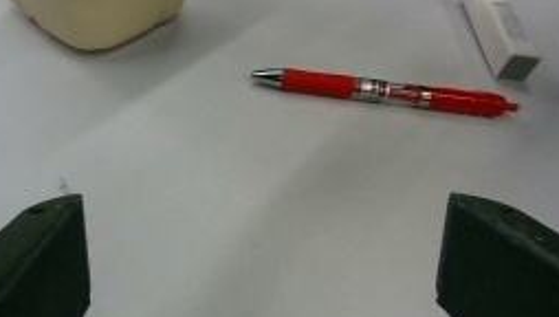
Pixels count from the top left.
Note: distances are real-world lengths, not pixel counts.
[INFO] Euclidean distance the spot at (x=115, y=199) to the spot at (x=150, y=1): 11.6 cm
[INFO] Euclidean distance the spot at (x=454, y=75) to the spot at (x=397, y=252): 14.5 cm
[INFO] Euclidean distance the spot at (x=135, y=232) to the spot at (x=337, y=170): 10.2 cm
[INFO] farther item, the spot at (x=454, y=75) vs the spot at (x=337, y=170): the spot at (x=454, y=75)
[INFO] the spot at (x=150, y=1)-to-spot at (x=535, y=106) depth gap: 5.0 cm
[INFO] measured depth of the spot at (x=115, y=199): 20.0 cm
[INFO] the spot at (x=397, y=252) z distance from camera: 21.1 cm
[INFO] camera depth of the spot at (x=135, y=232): 19.1 cm
